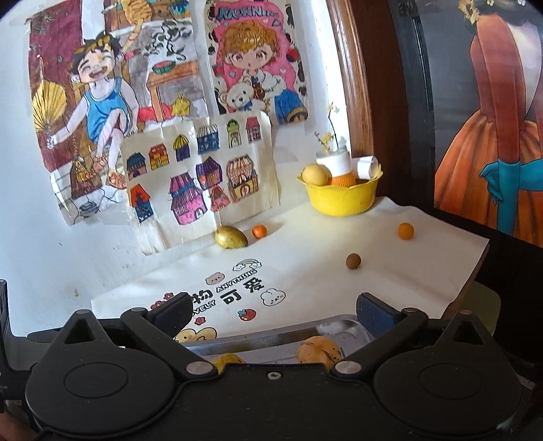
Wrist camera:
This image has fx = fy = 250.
**Depth estimate for the striped fruit @ (319, 349), please. In centimetres, please.**
Approximately 24.8cm.

**Tell me the distance from the viewpoint to the tray @ (272, 334). In centimetres, please.**
Maybe 32.1cm.

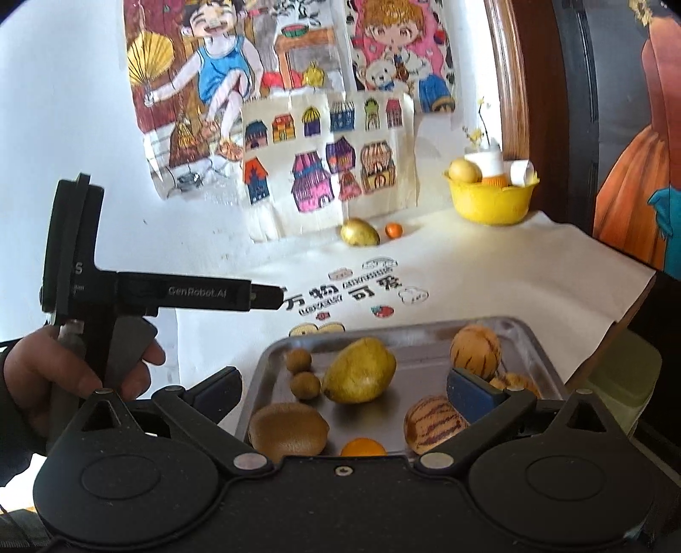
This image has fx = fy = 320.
**Depth estimate for the yellow bowl @ (489, 204), please. In centimetres, please.**
Approximately 54.3cm.

**Tell me the distance from the viewpoint to the kiwi @ (289, 429). In centimetres, please.**
Maybe 22.5cm.

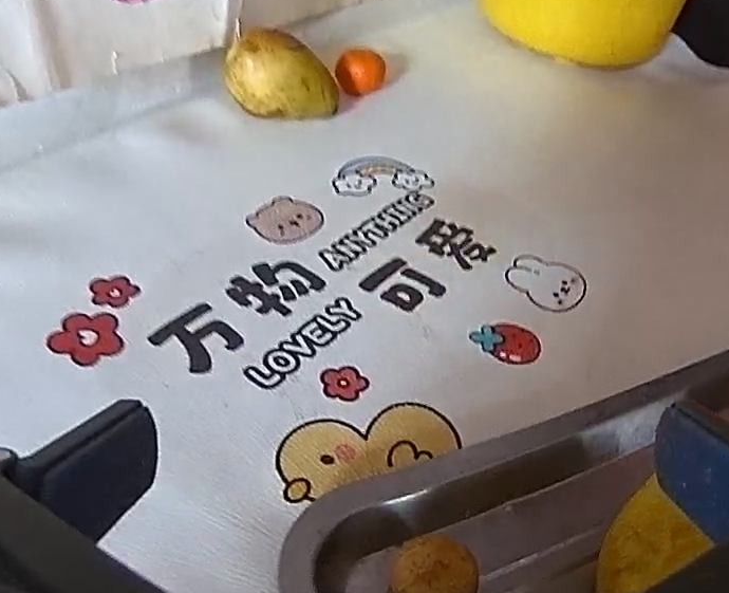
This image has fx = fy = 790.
**Depth estimate for the metal tray @ (356, 516), please. In centimetres, please.**
Approximately 24.6cm.

**Tell me the distance from the viewpoint to the small brown fruit @ (434, 576). In centimetres, please.**
Maybe 22.4cm.

